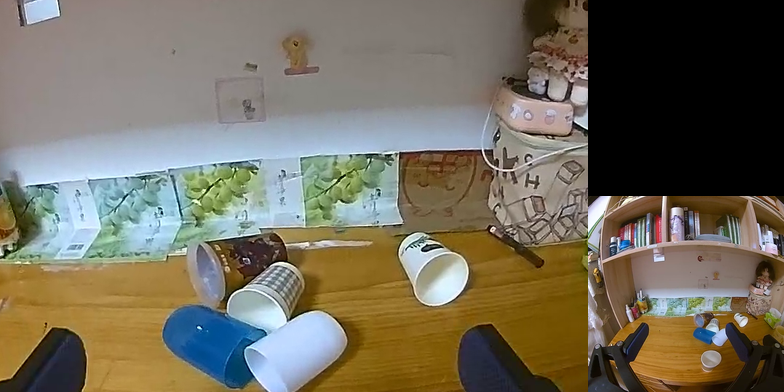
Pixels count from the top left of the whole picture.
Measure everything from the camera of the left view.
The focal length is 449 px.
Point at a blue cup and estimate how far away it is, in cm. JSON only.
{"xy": [207, 345], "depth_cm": 43.1}
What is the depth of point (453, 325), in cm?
48.2
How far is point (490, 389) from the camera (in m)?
0.09
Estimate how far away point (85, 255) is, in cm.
69.7
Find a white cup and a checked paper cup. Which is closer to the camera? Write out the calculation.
White cup: pixel (297, 352), depth ~ 41.5 cm
Checked paper cup: pixel (268, 294), depth ~ 47.2 cm
Comparison: 41.5 < 47.2
Answer: white cup
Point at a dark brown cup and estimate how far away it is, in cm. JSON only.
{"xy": [238, 258], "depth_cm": 54.5}
